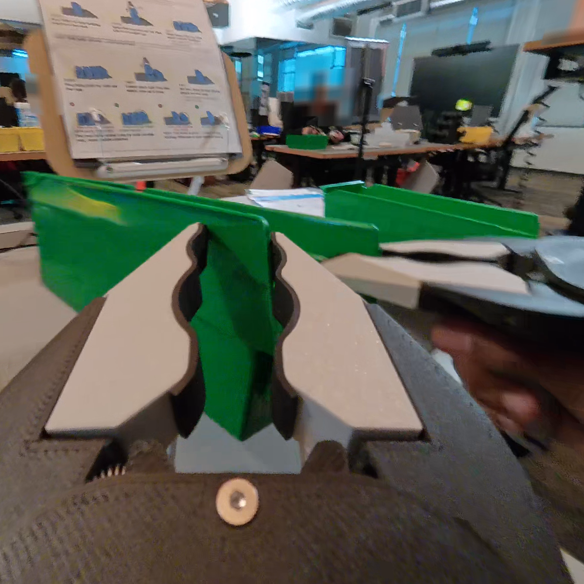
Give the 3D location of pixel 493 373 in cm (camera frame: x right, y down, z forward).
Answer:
(9.4, 3.7, 18.9)

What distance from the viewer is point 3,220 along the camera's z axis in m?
2.723

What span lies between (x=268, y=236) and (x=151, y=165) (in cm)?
46.7

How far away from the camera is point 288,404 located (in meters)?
0.076

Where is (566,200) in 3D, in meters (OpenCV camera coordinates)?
(3.093, -1.092, 4.464)

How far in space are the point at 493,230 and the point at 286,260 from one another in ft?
1.303

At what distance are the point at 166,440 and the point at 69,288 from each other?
0.795 feet

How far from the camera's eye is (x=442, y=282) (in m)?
0.173

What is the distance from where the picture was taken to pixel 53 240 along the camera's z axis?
259mm

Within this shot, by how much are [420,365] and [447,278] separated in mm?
106

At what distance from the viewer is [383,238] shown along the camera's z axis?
0.551m

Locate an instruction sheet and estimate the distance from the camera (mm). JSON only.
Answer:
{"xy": [128, 39], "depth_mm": 499}

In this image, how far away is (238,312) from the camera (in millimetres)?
146

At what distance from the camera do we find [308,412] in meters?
0.073

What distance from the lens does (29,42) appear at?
0.421m
